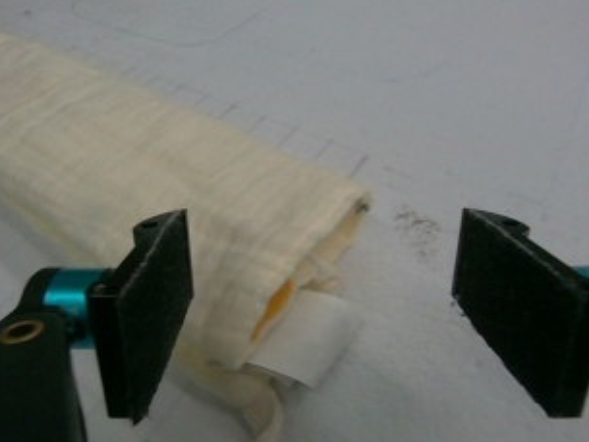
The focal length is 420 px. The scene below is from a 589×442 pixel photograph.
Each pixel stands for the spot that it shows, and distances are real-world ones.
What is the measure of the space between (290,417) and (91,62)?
244 mm

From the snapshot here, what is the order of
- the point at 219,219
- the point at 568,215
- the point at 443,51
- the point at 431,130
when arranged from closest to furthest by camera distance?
the point at 219,219
the point at 568,215
the point at 431,130
the point at 443,51

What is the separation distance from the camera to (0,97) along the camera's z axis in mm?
206

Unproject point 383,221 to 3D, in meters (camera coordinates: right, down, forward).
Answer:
(0.036, 0.000, 0.172)

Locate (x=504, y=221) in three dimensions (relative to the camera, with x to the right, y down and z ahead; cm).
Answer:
(4.5, 0.0, 9.2)

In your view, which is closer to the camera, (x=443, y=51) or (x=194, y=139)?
(x=194, y=139)

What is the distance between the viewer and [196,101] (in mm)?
228

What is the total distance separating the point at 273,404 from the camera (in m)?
0.126

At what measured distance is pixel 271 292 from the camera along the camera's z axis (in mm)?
129

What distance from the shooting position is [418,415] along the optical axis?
0.408 ft

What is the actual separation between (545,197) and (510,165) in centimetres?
2.1

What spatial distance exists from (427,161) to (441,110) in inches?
1.56

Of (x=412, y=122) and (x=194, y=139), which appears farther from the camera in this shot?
(x=412, y=122)

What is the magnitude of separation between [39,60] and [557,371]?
0.262m

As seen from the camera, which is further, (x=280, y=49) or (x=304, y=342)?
(x=280, y=49)

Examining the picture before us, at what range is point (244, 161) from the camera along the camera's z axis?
171 millimetres

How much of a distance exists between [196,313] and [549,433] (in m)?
0.106

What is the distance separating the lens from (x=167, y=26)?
0.287m

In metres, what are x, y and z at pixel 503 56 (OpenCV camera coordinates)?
(0.121, -0.095, 0.247)

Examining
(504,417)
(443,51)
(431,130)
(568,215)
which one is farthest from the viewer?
(443,51)

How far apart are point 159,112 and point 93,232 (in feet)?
0.222

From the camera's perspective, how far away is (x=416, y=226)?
170mm

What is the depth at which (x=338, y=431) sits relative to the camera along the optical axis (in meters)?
0.122
